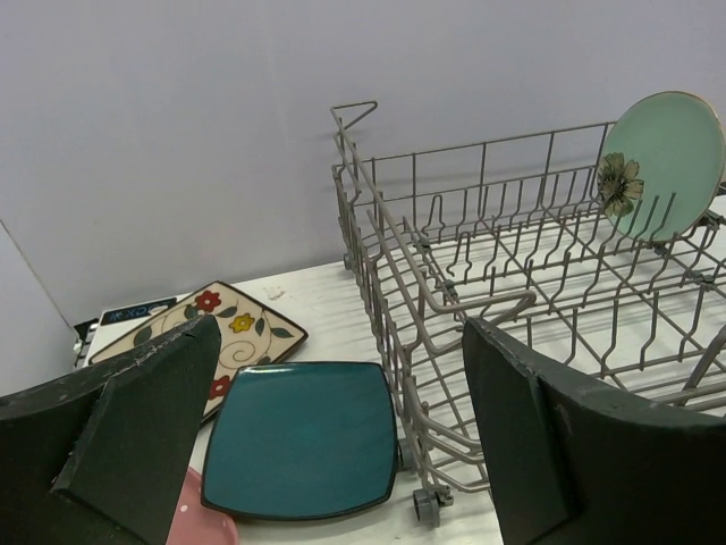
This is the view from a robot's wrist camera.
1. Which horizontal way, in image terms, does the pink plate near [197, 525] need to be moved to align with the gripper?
right
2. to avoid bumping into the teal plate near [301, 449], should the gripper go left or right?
right
